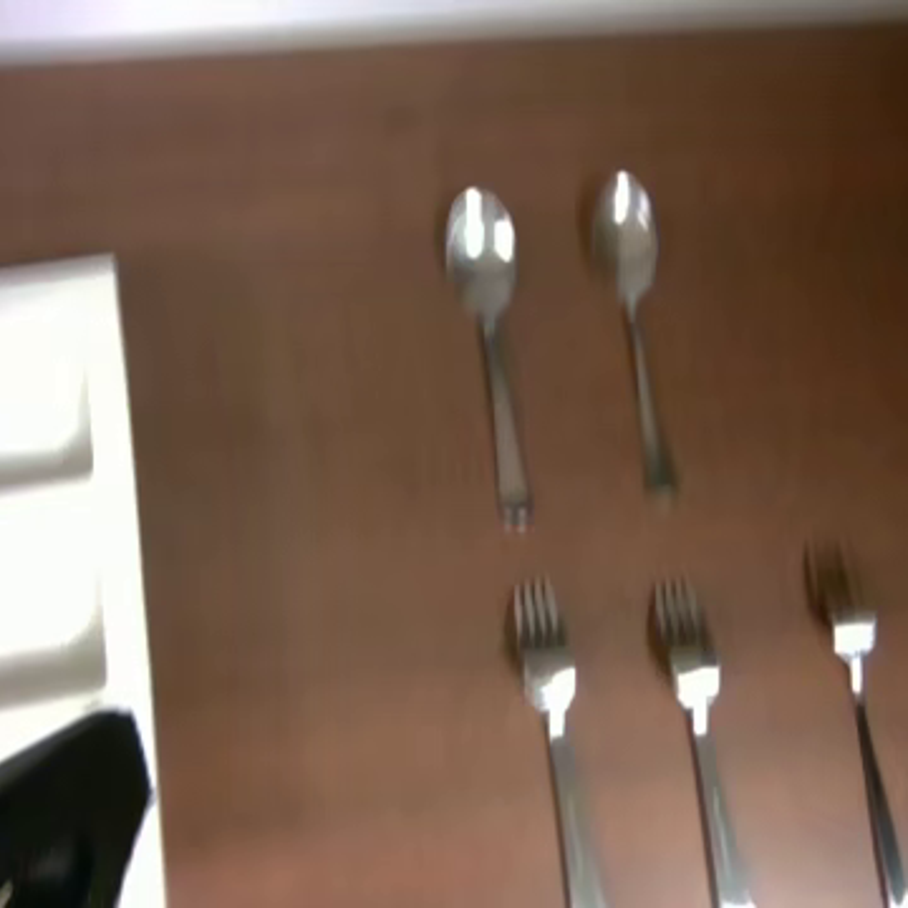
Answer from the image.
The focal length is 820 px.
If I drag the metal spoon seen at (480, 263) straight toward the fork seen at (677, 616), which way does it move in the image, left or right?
Right
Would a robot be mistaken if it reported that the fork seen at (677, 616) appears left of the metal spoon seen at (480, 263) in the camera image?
Yes
